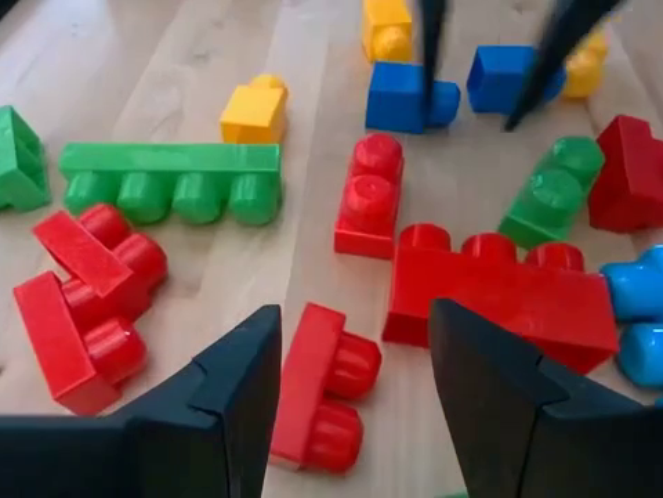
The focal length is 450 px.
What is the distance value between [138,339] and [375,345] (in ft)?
0.344

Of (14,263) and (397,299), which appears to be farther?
(14,263)

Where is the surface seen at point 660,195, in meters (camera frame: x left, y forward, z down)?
(-0.169, 0.239, -0.027)

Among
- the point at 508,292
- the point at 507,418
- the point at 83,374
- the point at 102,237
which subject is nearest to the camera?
the point at 507,418

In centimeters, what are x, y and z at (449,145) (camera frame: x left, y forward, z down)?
(-7.7, 30.0, -6.8)

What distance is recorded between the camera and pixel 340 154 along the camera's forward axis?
0.293m

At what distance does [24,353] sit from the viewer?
0.210 m

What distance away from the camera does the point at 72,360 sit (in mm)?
178

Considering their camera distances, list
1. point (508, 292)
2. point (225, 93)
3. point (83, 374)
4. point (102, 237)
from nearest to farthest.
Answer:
point (83, 374) → point (508, 292) → point (102, 237) → point (225, 93)

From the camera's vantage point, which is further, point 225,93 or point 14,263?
point 225,93

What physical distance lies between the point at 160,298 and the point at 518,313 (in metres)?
0.173

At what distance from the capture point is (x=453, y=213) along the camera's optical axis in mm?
268

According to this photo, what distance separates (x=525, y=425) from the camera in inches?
2.53

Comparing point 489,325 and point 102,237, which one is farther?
point 102,237

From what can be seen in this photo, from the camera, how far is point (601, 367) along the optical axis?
0.213 metres

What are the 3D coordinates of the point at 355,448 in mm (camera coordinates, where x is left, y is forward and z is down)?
(-9, 173, 77)

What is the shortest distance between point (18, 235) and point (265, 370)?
241 millimetres

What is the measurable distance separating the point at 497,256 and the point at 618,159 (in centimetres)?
10.1

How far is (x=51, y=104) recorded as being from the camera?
318 mm

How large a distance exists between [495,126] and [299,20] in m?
0.196

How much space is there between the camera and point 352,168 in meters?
0.250

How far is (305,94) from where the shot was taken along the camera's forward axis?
1.079 feet

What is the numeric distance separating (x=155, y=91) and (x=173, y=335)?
0.664 feet
